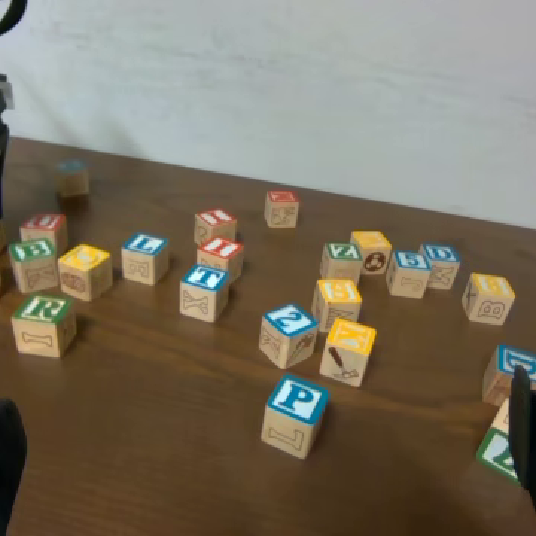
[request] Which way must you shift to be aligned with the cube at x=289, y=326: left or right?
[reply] right
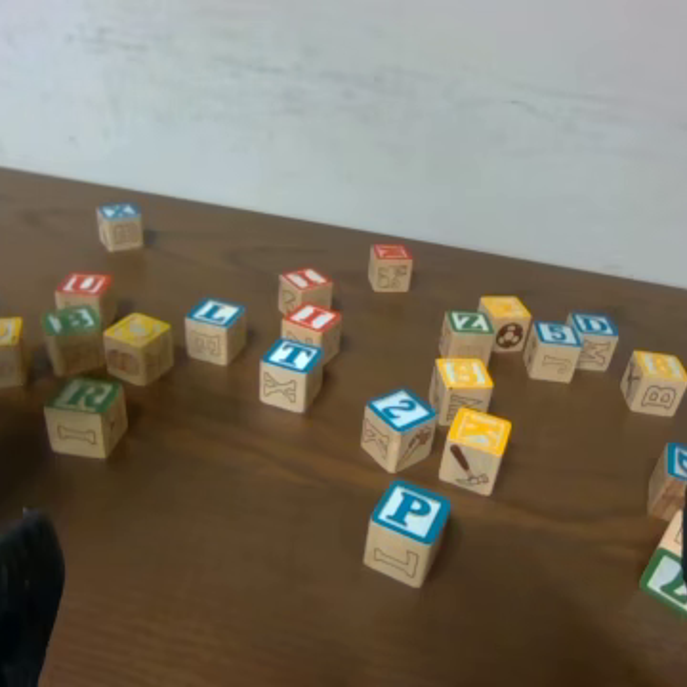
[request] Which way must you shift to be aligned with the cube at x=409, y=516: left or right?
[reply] right
